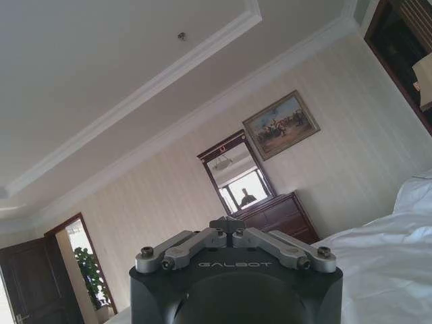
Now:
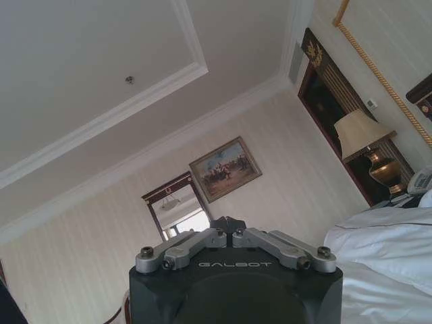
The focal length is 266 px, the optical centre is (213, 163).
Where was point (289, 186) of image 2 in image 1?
[350, 142]
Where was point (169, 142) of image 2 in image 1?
[221, 100]
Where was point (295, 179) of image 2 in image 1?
[358, 134]
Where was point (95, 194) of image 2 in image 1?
[154, 154]
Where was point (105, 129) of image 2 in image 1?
[160, 90]
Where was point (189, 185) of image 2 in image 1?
[243, 143]
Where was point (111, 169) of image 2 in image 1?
[167, 130]
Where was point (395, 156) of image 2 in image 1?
out of view
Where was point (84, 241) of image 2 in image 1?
[147, 197]
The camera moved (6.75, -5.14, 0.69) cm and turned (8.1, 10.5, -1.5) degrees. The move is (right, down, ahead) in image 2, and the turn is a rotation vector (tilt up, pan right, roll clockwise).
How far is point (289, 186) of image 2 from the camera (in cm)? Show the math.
Same point in image 1: (350, 142)
Lens distortion: small
Corrected for the turn = (350, 142) rotated by (-8.1, -10.5, 1.5) degrees = (293, 183)
Parallax in x = 293 - 289 = 4 px, too small to triangulate
Depth by eye: about 336.1 cm
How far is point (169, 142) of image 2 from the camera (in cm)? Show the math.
Same point in image 1: (221, 100)
Lens distortion: small
Corrected for the turn = (221, 100) rotated by (-8.1, -10.5, 1.5) degrees = (173, 138)
Parallax in x = 173 - 169 = 4 px, too small to triangulate
Depth by eye: about 370.9 cm
